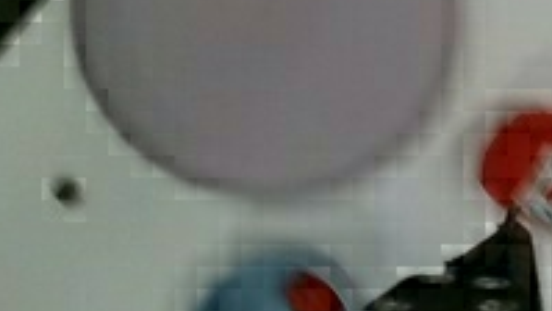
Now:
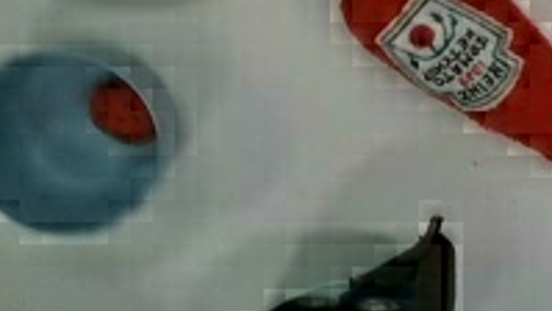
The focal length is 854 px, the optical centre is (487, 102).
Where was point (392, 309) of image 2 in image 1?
on the gripper
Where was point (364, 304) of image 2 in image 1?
on the gripper
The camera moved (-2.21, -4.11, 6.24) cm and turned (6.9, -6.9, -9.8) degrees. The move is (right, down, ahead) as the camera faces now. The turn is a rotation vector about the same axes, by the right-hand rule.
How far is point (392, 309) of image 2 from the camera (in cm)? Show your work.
In image 1: it moves with the camera, so can't triangulate
Depth by eye: about 12.1 cm
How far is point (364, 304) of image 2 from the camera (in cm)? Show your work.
In image 1: it moves with the camera, so can't triangulate
Depth by eye: about 12.2 cm
